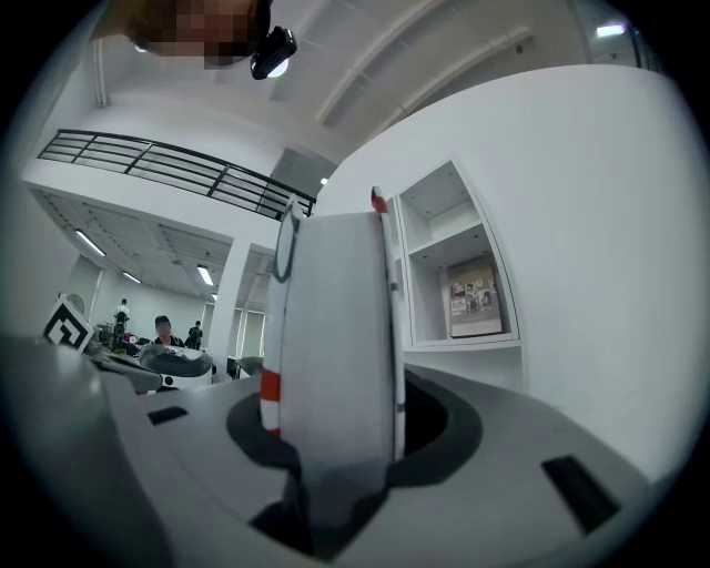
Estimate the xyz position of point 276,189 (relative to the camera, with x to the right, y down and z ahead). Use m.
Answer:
(-1.352, -1.599, 2.540)

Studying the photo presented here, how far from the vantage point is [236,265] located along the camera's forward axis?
1645 millimetres

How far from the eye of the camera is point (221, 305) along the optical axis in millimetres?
1459

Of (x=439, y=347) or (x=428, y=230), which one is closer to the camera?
(x=439, y=347)

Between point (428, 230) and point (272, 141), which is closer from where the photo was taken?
point (428, 230)

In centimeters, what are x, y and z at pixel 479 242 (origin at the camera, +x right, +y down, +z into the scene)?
(39.6, -12.4, 45.3)

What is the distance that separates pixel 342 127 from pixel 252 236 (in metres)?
3.52

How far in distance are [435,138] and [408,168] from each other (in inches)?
10.34

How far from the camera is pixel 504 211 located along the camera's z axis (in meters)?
0.38

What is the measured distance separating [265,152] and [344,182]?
2.25m

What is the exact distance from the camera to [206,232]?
1.53 m

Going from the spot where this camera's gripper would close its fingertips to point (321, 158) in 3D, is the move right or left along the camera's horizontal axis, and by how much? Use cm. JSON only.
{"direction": "left", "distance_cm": 70.3}

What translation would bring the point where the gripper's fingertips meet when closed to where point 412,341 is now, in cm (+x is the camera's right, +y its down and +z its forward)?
(17.7, 12.5, 36.3)

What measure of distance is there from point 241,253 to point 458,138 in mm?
2161

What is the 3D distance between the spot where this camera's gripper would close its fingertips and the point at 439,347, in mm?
390

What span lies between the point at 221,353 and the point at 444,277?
2004 millimetres

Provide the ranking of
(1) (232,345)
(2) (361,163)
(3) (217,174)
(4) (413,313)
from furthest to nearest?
(1) (232,345) → (3) (217,174) → (2) (361,163) → (4) (413,313)

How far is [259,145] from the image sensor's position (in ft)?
8.16

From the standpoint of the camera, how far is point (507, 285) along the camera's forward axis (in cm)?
30.1

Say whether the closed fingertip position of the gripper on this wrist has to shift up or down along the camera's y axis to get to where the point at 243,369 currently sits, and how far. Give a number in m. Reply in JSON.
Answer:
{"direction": "down", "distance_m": 0.614}

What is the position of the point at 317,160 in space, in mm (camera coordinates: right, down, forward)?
(-788, -2577, 3072)

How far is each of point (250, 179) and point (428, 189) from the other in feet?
9.01

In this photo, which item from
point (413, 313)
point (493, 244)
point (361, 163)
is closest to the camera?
point (493, 244)

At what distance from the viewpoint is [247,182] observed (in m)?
2.03

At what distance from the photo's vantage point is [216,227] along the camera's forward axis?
5.073 feet

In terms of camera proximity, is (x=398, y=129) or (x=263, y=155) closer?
(x=398, y=129)

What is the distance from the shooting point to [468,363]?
50.4cm
